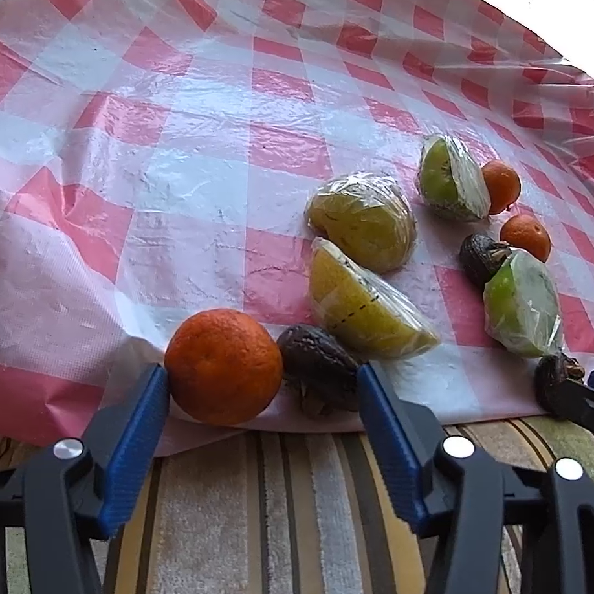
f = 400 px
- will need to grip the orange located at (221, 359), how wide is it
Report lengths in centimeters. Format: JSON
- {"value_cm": 3.7}
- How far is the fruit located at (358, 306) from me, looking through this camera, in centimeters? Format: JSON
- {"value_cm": 13.6}
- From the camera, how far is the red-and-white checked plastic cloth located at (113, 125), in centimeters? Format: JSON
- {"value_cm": 22.7}
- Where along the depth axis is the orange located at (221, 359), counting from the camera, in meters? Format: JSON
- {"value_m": 0.116}
